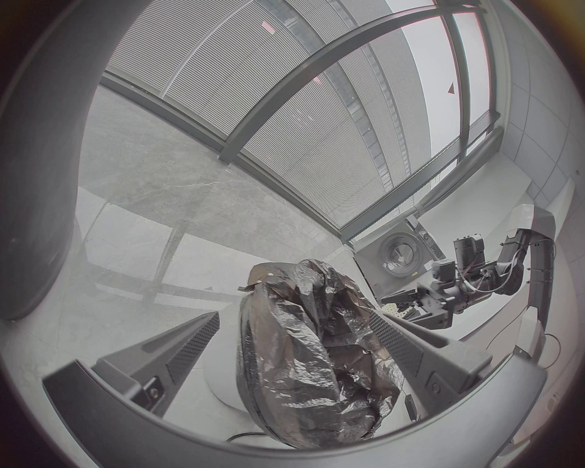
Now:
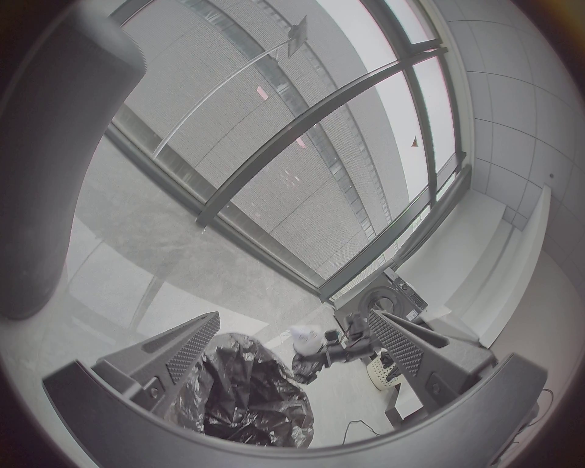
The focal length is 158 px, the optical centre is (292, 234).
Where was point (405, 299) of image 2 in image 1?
[425, 248]
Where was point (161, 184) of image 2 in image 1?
[176, 122]
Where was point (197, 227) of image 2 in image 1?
[220, 164]
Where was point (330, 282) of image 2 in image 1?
[351, 225]
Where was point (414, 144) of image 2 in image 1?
[450, 91]
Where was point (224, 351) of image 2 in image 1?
[314, 280]
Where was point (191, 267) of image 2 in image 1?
[222, 204]
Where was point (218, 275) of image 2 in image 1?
[249, 212]
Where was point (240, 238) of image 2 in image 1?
[265, 175]
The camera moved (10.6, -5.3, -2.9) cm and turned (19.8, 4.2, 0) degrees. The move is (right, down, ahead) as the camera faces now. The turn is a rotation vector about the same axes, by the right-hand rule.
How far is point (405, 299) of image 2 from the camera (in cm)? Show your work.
Same point in image 1: (425, 248)
Lens distortion: too large to triangulate
Depth ≈ 124.0 cm
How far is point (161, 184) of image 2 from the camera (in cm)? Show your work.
Same point in image 1: (176, 122)
Lens distortion: too large to triangulate
Depth ≈ 67.2 cm
